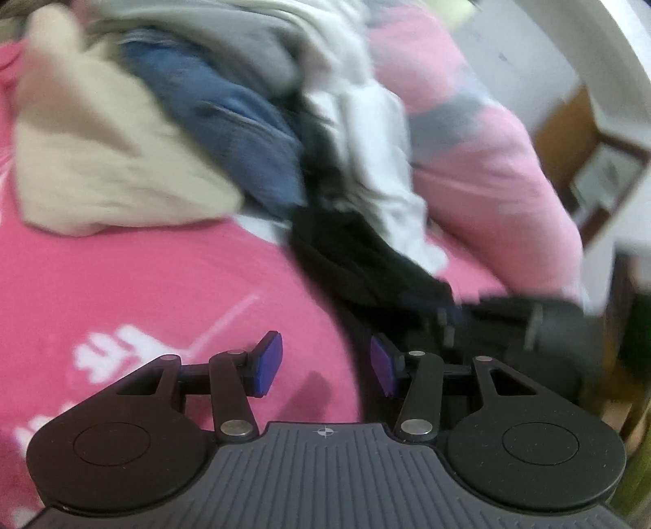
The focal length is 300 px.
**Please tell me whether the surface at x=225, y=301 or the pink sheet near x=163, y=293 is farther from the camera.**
The surface at x=225, y=301 is the more distant one.

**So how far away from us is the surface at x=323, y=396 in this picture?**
Close to 16.6 cm.

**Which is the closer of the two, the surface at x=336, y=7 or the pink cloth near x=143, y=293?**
The pink cloth near x=143, y=293, it seems.

